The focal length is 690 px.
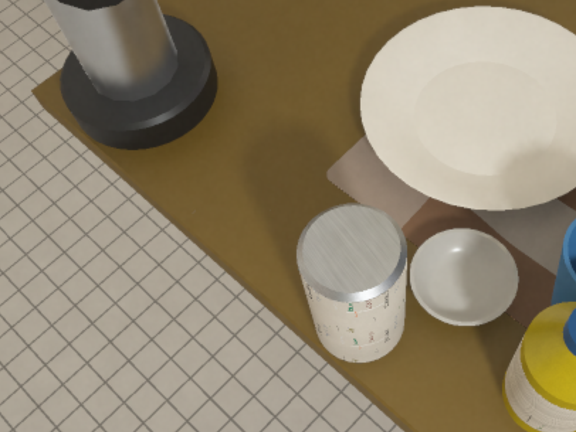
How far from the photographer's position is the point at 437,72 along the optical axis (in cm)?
61.0

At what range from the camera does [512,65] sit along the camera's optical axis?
60.3cm

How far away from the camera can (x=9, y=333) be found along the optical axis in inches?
55.70

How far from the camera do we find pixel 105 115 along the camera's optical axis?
59.4 cm

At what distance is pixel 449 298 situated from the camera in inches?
19.83

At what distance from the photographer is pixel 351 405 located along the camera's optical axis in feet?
4.084

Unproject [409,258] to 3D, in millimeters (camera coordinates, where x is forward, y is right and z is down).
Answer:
(530, 94, 33)

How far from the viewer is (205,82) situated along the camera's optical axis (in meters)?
0.603

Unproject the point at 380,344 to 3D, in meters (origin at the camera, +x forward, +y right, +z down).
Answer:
(0.466, 0.064, 0.088)

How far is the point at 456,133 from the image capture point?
1.890ft

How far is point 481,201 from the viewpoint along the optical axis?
521 millimetres
